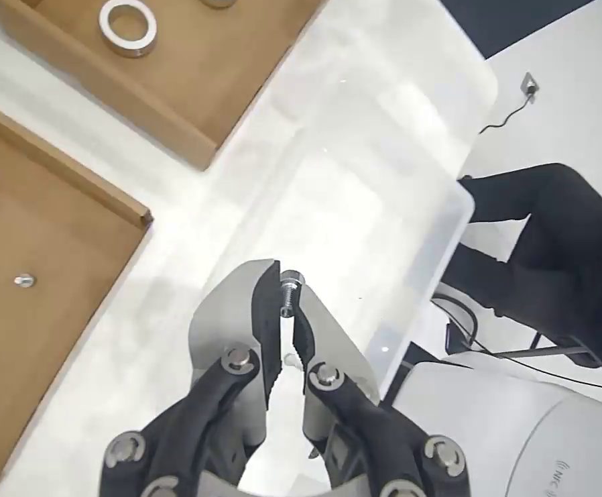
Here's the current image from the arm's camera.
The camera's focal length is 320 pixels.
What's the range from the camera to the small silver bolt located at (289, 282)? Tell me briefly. The small silver bolt located at (289, 282) sits about 12.9 centimeters away.
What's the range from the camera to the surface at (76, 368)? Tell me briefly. The surface at (76, 368) sits about 27.6 centimeters away.
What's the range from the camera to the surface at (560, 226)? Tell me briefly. The surface at (560, 226) sits about 100.3 centimeters away.
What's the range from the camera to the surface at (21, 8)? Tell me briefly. The surface at (21, 8) sits about 22.5 centimeters away.
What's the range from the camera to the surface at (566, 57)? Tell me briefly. The surface at (566, 57) sits about 192.0 centimeters away.
